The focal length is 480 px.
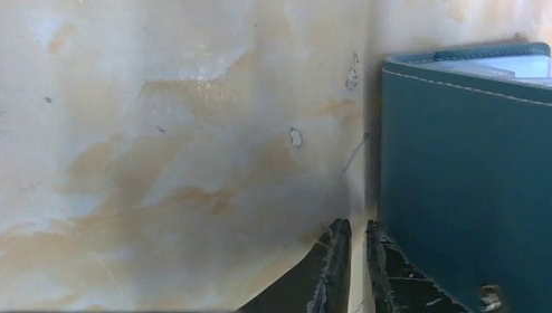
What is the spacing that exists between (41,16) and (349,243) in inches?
3.78

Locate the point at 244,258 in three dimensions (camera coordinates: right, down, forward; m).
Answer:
(-0.008, 0.029, 0.137)

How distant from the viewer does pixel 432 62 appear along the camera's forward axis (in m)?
0.15

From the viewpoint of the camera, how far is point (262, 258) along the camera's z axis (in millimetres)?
140

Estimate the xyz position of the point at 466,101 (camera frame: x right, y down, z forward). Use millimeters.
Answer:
(45, -13, 109)

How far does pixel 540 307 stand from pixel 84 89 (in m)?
0.11

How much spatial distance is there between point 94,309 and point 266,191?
0.05 meters

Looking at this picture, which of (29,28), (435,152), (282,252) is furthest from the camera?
(282,252)

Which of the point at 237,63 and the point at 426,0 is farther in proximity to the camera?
the point at 426,0

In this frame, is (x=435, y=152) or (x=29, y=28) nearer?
(x=29, y=28)

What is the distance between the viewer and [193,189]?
12.5 centimetres

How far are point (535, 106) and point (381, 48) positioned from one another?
59 millimetres

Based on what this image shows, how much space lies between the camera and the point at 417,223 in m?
0.13

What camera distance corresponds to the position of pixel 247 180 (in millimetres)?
131

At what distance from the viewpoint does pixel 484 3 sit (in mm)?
159

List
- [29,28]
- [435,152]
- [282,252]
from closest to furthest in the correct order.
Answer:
[29,28]
[435,152]
[282,252]

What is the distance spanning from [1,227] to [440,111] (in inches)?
3.94

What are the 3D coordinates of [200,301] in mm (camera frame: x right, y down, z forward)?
(-20, 39, 133)

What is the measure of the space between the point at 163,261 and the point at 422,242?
0.227 feet

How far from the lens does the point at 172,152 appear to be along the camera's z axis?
0.12 metres

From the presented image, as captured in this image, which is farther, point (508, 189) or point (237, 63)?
point (237, 63)

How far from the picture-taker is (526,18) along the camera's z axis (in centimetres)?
17.2

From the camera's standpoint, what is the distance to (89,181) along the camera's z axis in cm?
11.2
